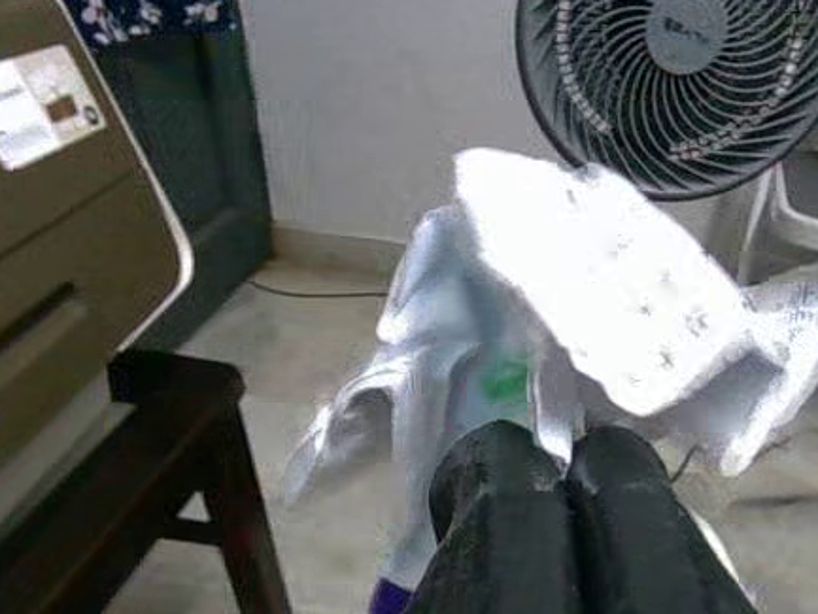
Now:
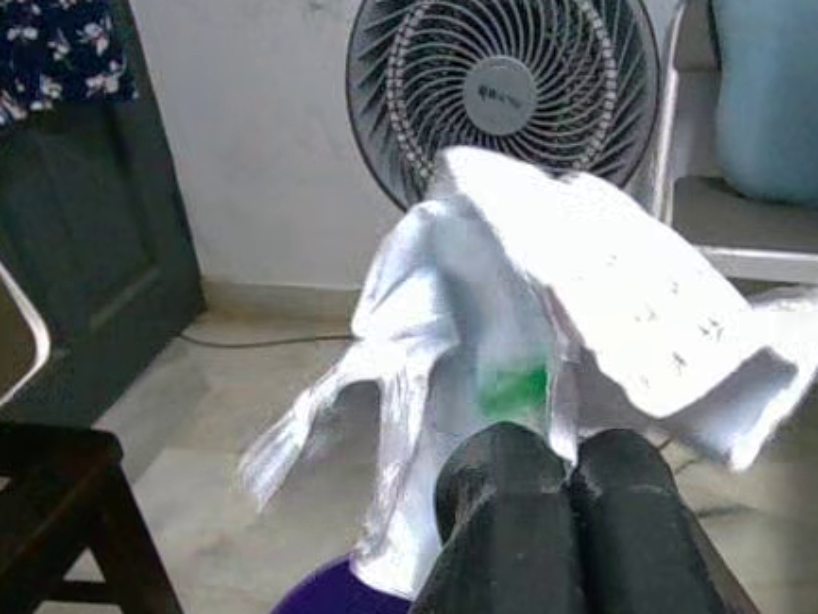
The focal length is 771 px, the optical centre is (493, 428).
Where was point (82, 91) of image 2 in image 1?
[180, 18]
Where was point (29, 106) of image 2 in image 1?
[128, 30]
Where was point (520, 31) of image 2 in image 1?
out of view
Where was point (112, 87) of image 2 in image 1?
[211, 16]
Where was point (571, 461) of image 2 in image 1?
moved
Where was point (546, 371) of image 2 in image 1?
moved
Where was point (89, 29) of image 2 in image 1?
out of view
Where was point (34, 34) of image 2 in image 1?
out of view
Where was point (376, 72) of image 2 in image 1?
out of view
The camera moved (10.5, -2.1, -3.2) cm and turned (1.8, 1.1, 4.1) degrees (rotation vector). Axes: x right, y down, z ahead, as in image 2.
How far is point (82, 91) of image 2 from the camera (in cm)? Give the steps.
Match in image 1: (180, 18)
Lens distortion: small
Without the rotation = (180, 18) rotated by (-1.8, -1.1, -4.1) degrees = (140, 69)
Parallax in x = 140 - 82 = 58 px
Pixels from centre = 140 - 493 = -353 px
Depth = (focal length × move right - pixels from centre × move ahead) / parallax = (771 × 10.5 - (-353) × (-3.2)) / 58 = (8095.5 - 1129.6) / 58 = 6965.9 / 58 = 120.1 cm
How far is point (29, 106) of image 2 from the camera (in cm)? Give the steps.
Match in image 1: (128, 30)
Lens distortion: small
Without the rotation = (128, 30) rotated by (-1.8, -1.1, -4.1) degrees = (89, 84)
Parallax in x = 89 - 29 = 60 px
Pixels from centre = 89 - 493 = -404 px
Depth = (focal length × move right - pixels from centre × move ahead) / parallax = (771 × 10.5 - (-404) × (-3.2)) / 60 = (8095.5 - 1292.8) / 60 = 6802.7 / 60 = 113.4 cm
